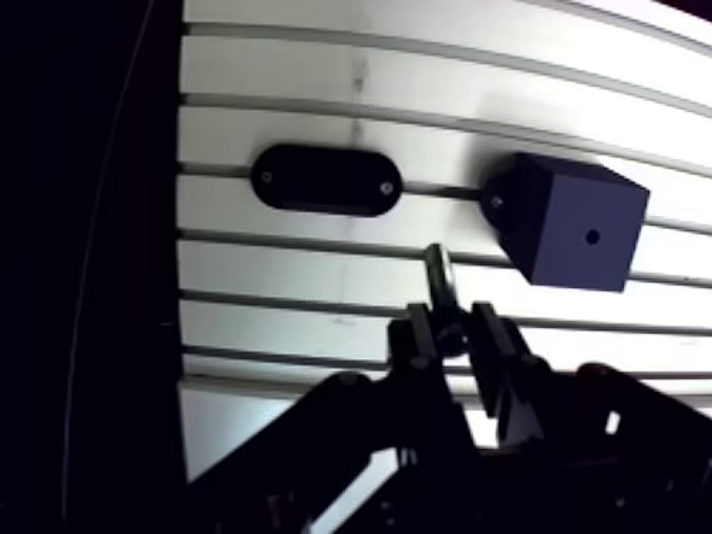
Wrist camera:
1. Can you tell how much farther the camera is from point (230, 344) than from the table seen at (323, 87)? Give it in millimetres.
73mm
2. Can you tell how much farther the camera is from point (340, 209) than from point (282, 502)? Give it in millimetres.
273mm
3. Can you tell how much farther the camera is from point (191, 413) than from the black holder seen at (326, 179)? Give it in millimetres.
73mm
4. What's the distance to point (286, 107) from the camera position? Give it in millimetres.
364mm
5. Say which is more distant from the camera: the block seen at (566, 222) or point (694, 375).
point (694, 375)
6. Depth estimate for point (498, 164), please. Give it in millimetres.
380mm
